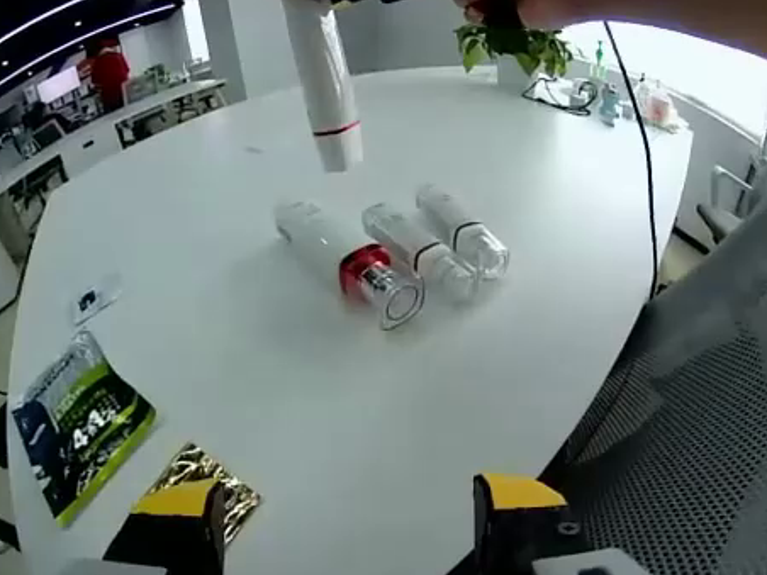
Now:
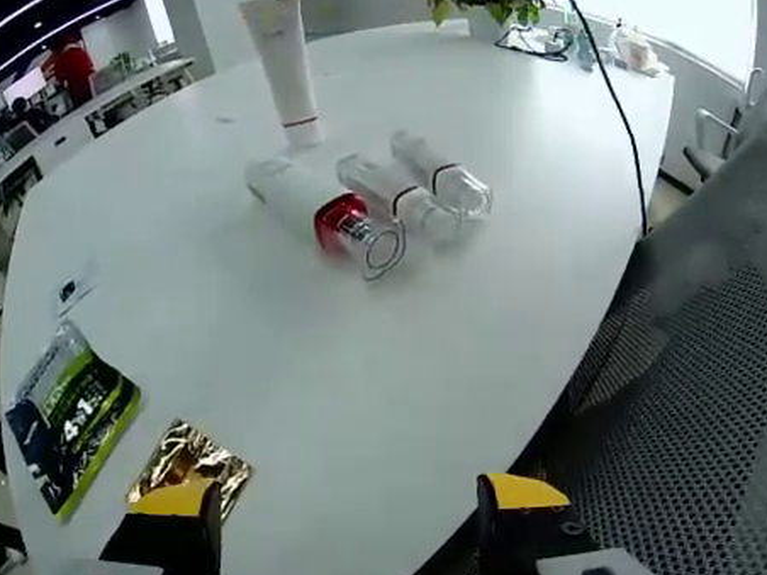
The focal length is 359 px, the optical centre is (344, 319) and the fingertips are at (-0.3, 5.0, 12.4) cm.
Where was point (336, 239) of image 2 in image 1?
[359, 288]
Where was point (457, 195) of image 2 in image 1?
[476, 254]
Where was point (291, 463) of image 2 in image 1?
[299, 496]
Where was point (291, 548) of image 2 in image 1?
[293, 574]
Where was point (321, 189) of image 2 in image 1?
[348, 236]
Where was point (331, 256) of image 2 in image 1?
[352, 303]
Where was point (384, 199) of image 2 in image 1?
[407, 252]
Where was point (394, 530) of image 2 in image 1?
[394, 564]
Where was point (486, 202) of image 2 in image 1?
[503, 262]
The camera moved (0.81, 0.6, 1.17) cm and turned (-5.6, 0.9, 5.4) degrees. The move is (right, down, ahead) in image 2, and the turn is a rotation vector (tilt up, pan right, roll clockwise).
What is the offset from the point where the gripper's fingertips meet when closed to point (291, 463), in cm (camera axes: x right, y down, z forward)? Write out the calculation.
In image 1: (299, 496)
Lens distortion: large, but it mostly cancels out here
With the camera's turn undone = (299, 496) rotated by (5.6, -0.9, -5.4) degrees = (310, 458)
Disparity in x = 310 − 291 = 19 px
Pixels from centre = 310 − 344 = -34 px
Depth = (focal length × move right − pixels from centre × move ahead) ÷ disparity = (359 × 0.81 − (-34) × 1.17) ÷ 19 = (290.79 − (-39.78)) ÷ 19 = 330.57 ÷ 19 = 17.4 cm
Right of the camera ≈ -2.8 cm
Down from the camera ≈ 7.5 cm
From the fingertips = (right, down, depth) − fingertips = (-2.8, 7.5, 17.4) − (-0.3, 5.0, 12.4) = (-2.5, 2.5, 5.0) cm
Would closing now pinch that exact spot? no
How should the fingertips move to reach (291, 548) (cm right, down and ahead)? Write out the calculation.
In image 1: (293, 574)
Lens distortion: too large to triangulate
Depth ≈ 14.2 cm
Right of the camera ≈ -2.5 cm
Down from the camera ≈ 10.7 cm
From the fingertips = (right, down, depth) − fingertips = (-2.5, 10.7, 14.2) − (-0.3, 5.0, 12.4) = (-2.2, 5.7, 1.8) cm
Would closing now pinch that exact spot? no
